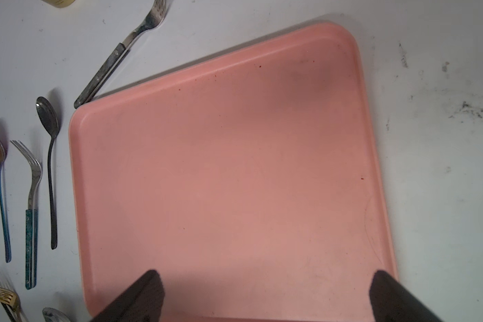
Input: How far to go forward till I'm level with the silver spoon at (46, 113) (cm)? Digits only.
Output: 25.8
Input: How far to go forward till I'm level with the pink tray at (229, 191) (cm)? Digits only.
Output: 14.4
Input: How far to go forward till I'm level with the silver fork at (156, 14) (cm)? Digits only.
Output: 26.6
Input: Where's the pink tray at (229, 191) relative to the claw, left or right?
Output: left
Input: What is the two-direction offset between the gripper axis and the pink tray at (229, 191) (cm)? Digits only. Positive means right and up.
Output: -4.0, -6.1
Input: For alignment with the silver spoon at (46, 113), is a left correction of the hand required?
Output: Yes
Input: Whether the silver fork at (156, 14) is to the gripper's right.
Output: No
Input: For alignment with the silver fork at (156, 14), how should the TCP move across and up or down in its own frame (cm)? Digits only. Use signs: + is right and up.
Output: -13.9, 10.2
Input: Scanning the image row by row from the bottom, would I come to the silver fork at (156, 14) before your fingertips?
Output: No
